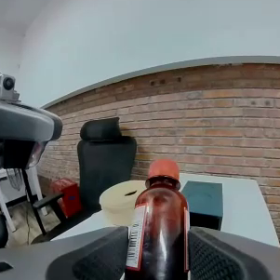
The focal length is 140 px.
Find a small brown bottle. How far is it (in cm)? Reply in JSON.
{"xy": [157, 234], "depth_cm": 10.2}
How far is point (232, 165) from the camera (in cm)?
83.4
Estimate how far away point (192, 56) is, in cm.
66.4
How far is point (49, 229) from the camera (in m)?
1.383
